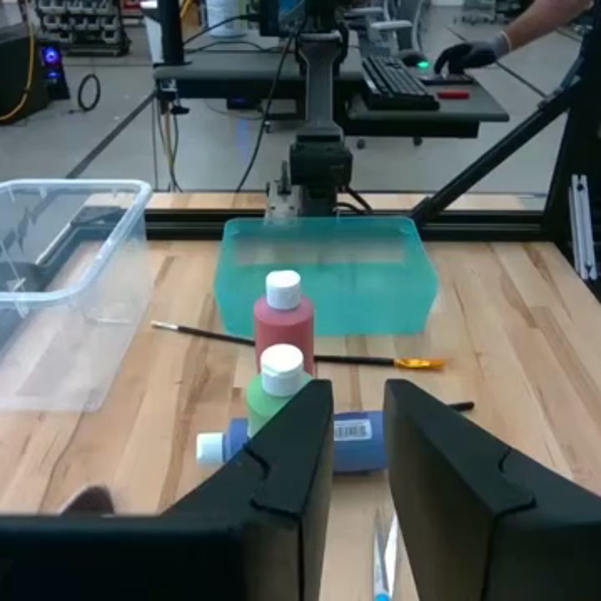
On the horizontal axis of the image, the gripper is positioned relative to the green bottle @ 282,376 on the right.
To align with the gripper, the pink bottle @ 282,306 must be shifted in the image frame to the right.
